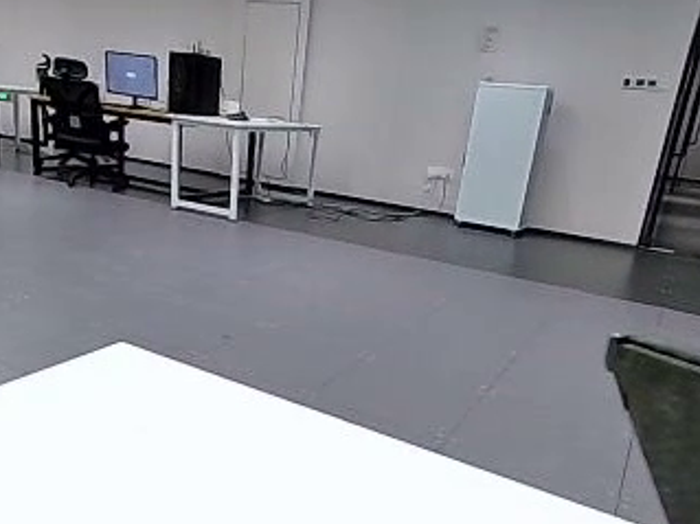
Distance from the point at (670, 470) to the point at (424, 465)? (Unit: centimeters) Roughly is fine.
39 cm

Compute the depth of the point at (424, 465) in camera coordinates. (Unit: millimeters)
454 mm

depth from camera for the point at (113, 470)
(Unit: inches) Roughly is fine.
16 in

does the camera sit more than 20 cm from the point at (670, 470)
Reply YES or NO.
NO

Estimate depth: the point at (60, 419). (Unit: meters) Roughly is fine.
0.47 m

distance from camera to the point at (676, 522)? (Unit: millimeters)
82 mm

